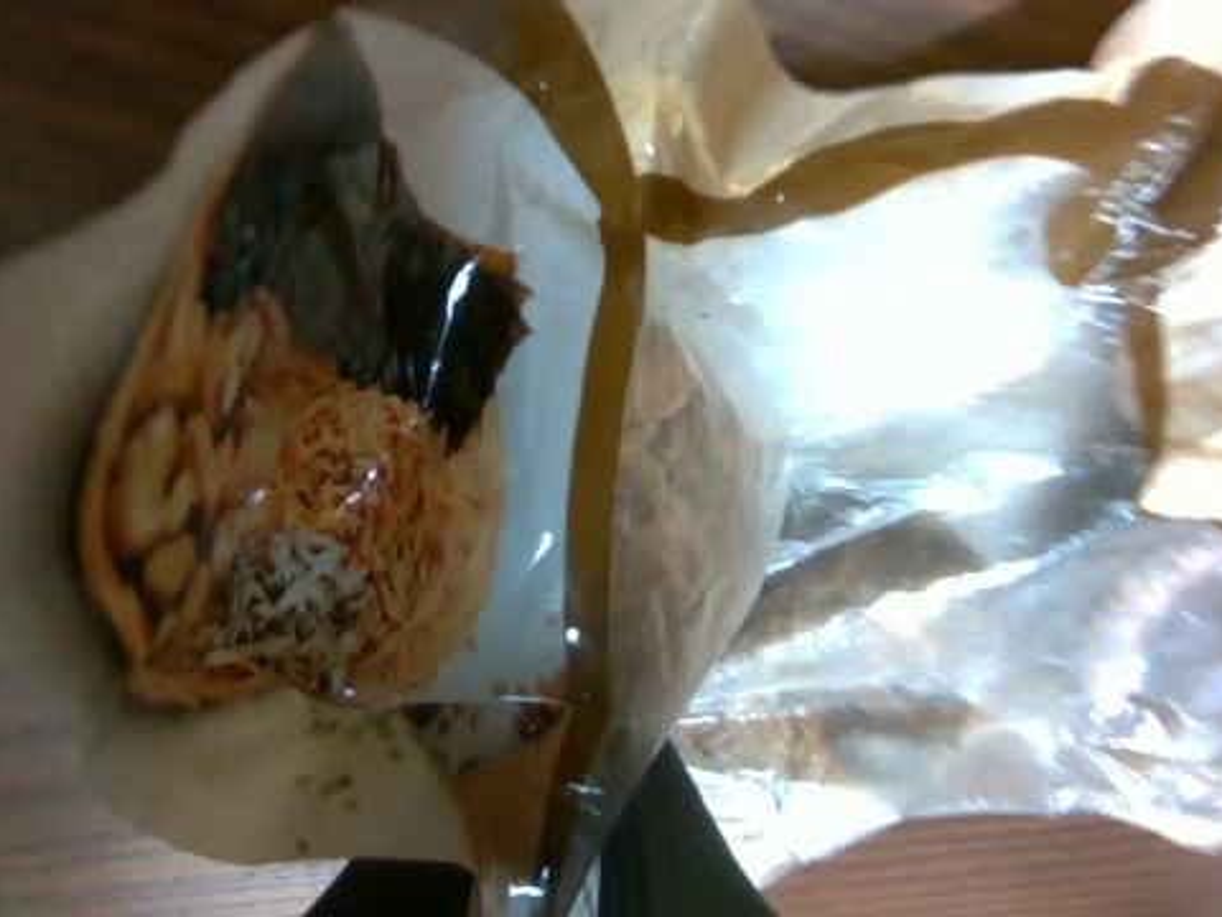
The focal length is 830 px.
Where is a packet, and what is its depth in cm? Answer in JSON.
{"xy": [352, 457], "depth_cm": 8.9}
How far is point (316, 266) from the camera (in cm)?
8.3
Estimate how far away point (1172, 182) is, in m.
0.094
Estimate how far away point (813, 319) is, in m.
0.100
